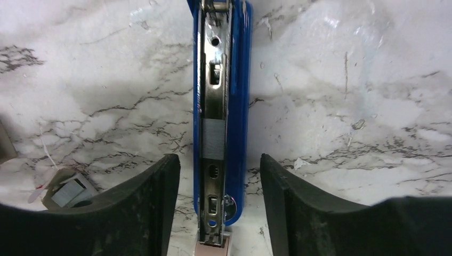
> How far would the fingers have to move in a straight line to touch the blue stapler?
3.2 inches
